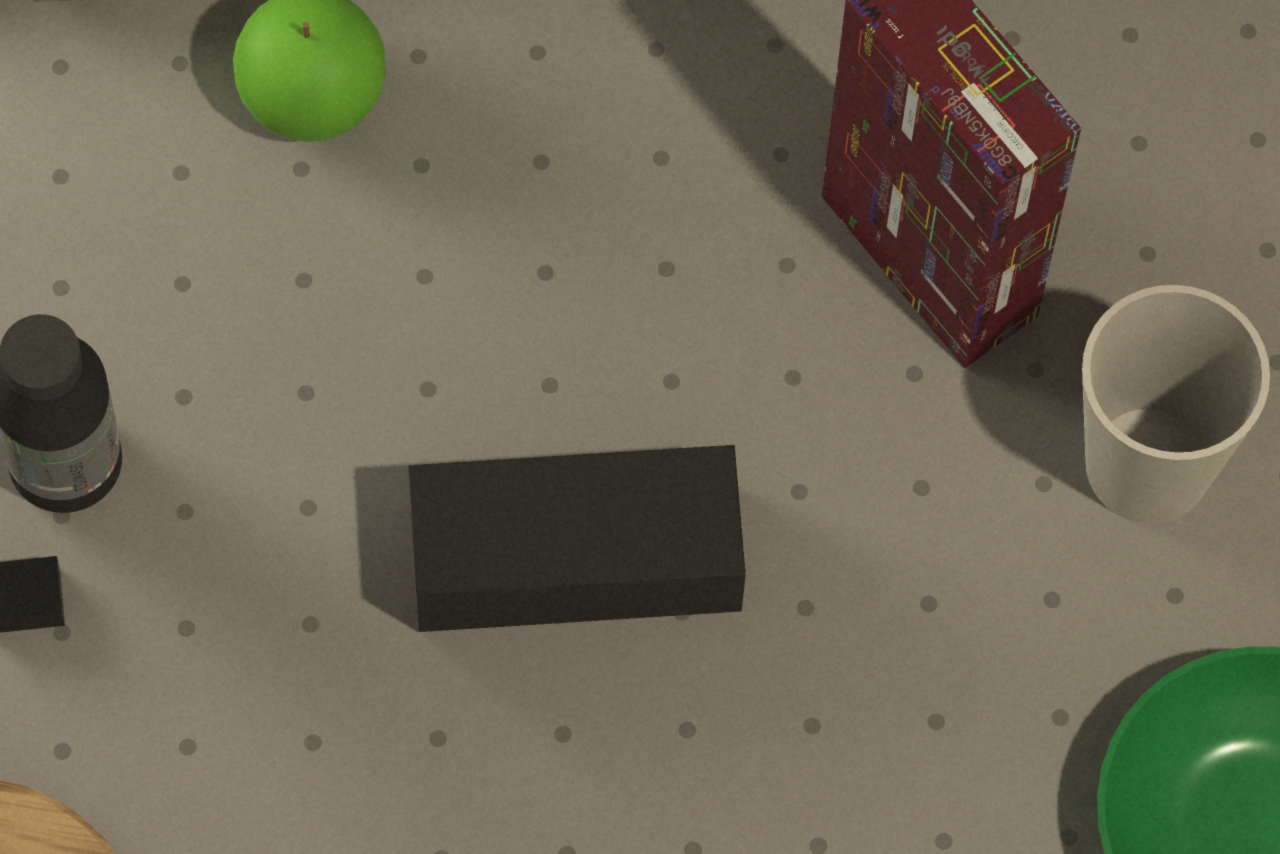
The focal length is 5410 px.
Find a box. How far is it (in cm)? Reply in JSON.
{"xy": [577, 538], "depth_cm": 208.5}
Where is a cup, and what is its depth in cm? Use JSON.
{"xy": [1168, 398], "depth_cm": 214.2}
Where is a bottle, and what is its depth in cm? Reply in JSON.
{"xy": [56, 416], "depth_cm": 205.0}
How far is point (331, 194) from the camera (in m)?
2.184
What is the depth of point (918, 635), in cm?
212.2
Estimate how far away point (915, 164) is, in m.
2.059
